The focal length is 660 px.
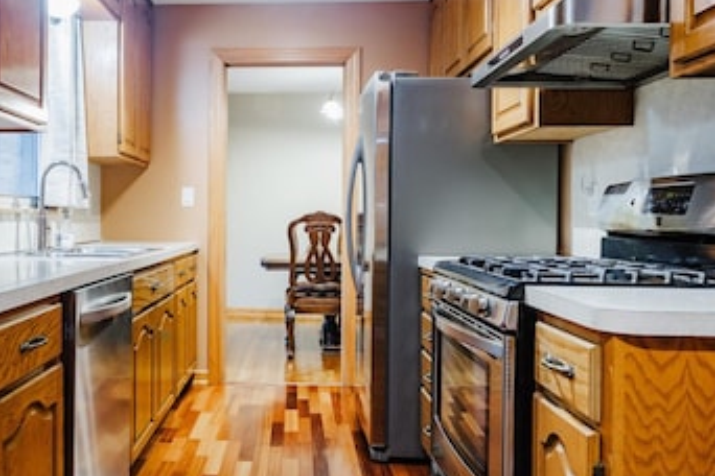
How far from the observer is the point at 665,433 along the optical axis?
1.23 m

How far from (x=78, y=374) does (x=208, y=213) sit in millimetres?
2219

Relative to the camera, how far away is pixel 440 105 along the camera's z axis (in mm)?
2807

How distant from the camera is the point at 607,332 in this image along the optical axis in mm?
1247

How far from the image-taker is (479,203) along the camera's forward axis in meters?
2.84

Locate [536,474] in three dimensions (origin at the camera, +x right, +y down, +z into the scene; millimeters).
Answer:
(378, 517, 1534)

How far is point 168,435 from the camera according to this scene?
2972 mm

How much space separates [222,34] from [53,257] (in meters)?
2.05

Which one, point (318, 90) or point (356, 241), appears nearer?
point (356, 241)

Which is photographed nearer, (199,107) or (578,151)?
(578,151)

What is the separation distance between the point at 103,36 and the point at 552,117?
7.32 feet

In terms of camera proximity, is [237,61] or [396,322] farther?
[237,61]

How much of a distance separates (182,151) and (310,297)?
1348mm

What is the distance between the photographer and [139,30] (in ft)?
11.5

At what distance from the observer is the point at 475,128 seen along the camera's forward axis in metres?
2.84

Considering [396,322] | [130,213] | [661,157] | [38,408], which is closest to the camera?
[38,408]

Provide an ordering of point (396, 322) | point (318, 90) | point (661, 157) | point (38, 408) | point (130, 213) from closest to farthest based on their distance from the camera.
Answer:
point (38, 408) → point (661, 157) → point (396, 322) → point (130, 213) → point (318, 90)

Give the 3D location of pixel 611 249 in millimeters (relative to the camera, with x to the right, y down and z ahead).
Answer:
(845, 36, 2418)

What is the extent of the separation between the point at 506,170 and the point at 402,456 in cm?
127

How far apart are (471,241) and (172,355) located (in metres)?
1.48

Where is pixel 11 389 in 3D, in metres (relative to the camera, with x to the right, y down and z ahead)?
(-0.75, 0.33, 1.33)

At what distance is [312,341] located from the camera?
542cm

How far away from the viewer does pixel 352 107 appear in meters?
3.88
